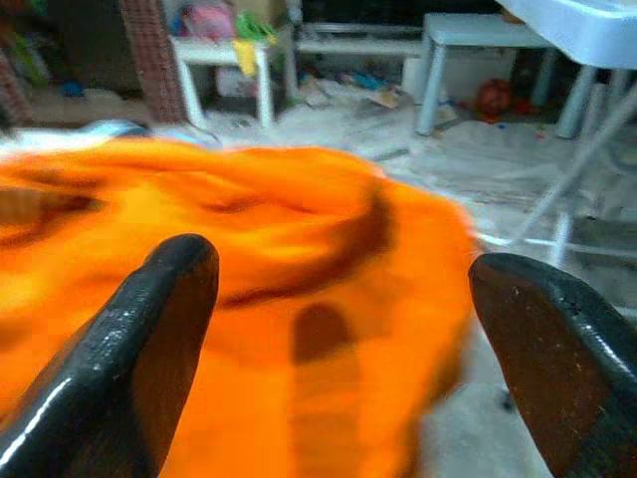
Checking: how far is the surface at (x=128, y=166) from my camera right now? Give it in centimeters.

18.7

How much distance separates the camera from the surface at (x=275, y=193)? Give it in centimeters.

17.6

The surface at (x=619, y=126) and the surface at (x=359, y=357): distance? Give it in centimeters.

80.1

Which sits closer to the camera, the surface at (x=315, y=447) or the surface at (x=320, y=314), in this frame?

surface at (x=315, y=447)

